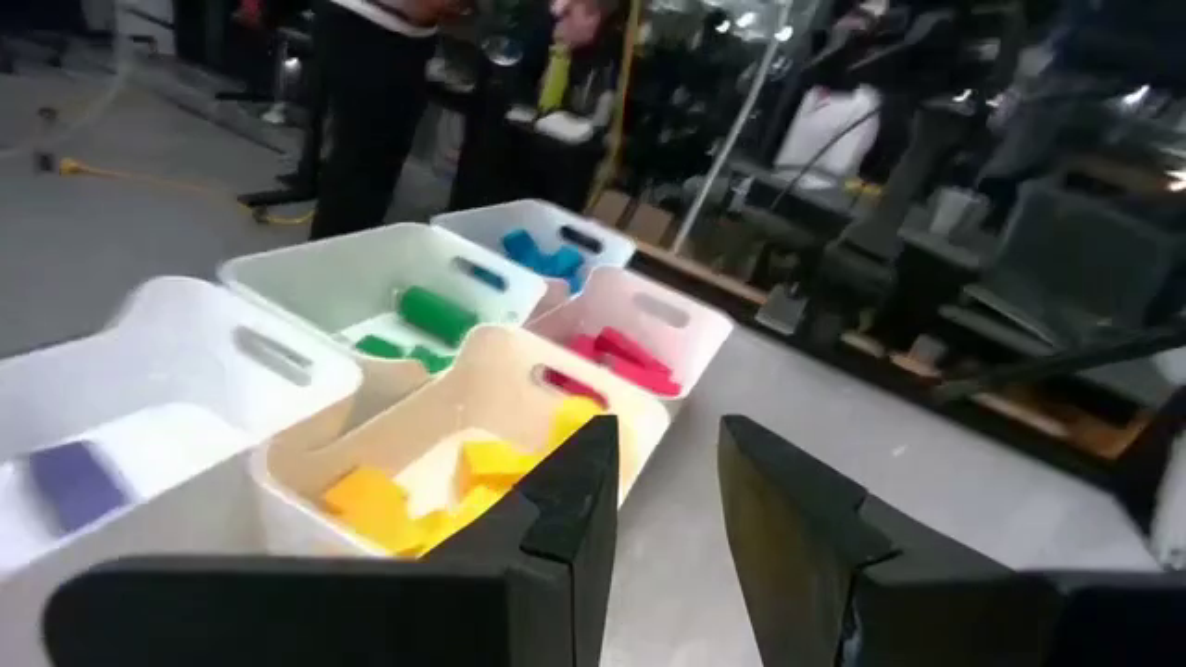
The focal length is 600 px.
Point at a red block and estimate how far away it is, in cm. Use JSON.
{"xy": [616, 343], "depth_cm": 54.6}
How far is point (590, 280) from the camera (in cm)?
55.6
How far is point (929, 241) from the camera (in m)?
0.996
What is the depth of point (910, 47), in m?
0.447
